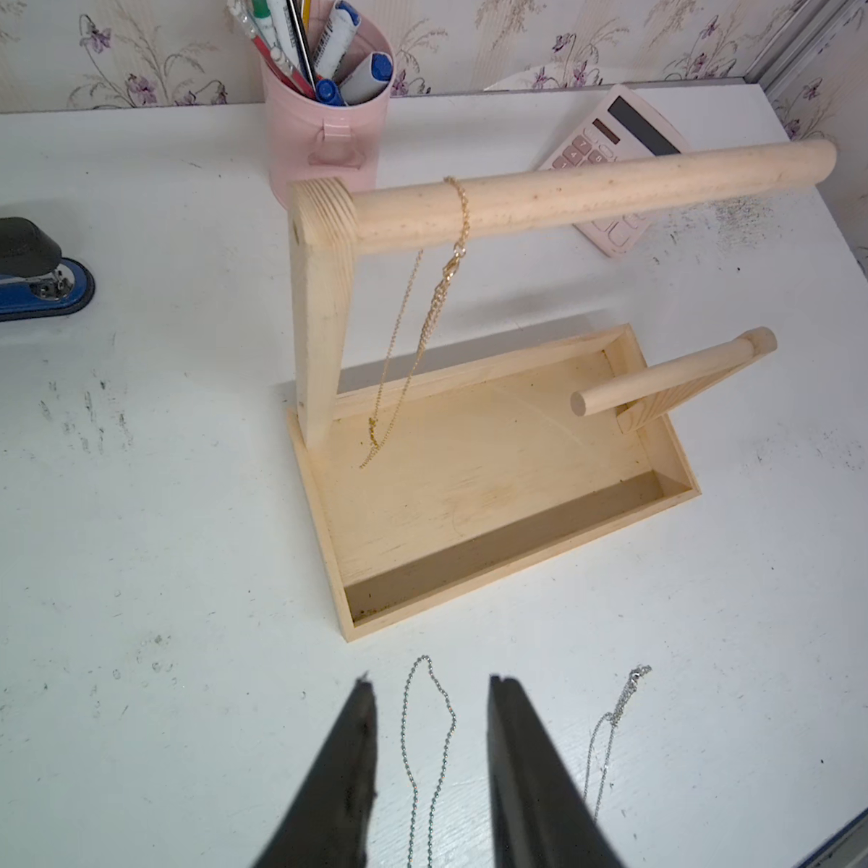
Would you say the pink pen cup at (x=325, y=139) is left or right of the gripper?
left
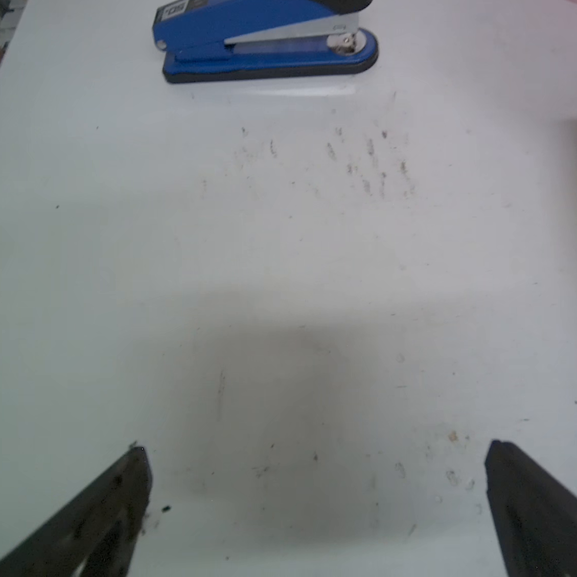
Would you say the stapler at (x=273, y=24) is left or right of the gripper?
left
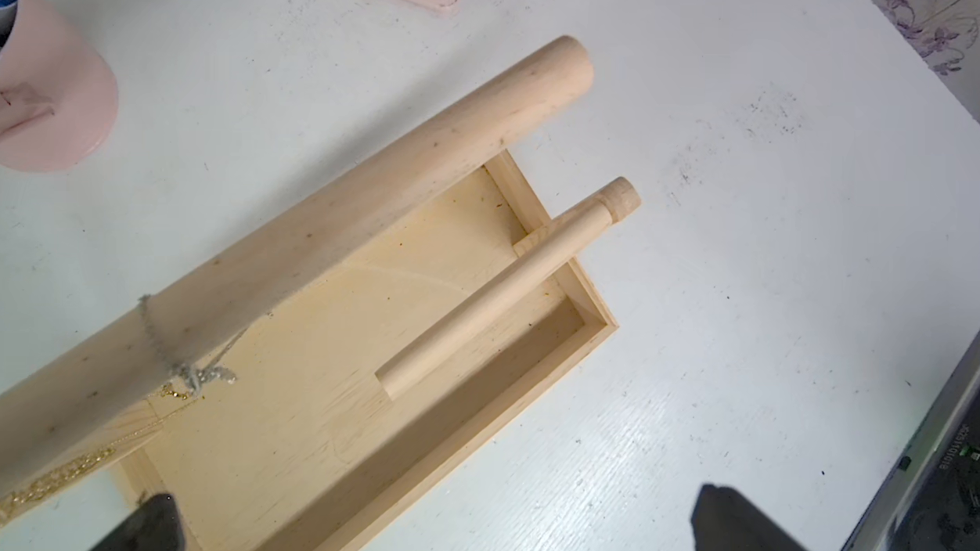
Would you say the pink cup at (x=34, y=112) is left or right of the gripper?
left
